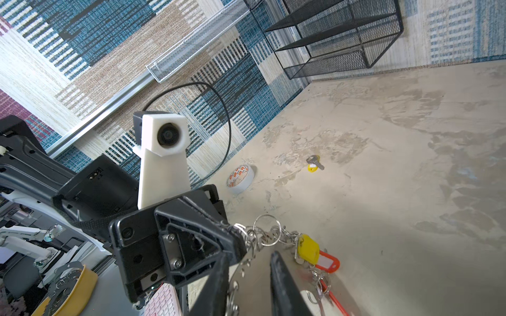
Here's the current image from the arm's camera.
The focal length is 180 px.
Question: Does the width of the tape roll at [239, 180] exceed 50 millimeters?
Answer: yes

